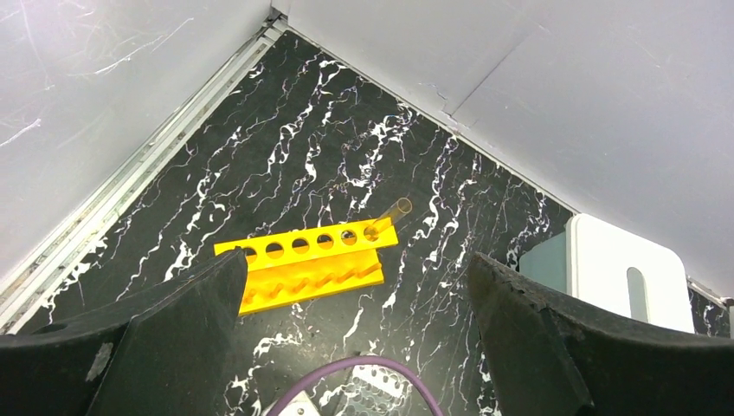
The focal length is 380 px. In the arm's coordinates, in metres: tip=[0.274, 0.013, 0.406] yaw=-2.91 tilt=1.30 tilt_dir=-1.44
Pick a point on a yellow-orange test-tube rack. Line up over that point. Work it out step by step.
Yellow-orange test-tube rack: pixel (335, 247)
Going straight down, the gripper lands at: (258, 335)
Error right in the image ≈ 0.075 m
Error up in the image ≈ 0.101 m
Image right, in the arm's axes = (cos(yaw), sin(yaw)) = (cos(-2.91), sin(-2.91)) = (-0.973, -0.230)
Image up, in the arm's axes = (-sin(yaw), cos(yaw)) = (0.230, -0.973)
Move = error right × image right + error up × image up = 0.075 × (-0.973, -0.230) + 0.101 × (0.230, -0.973) = (-0.050, -0.116) m
Target = tip + move = (0.274, 0.013) + (-0.050, -0.116) = (0.224, -0.103) m
Distance to move = √((-0.050)² + (-0.116)²) = 0.126 m
Lined up already (within 0.02 m)? 0.126 ≥ 0.02, so no
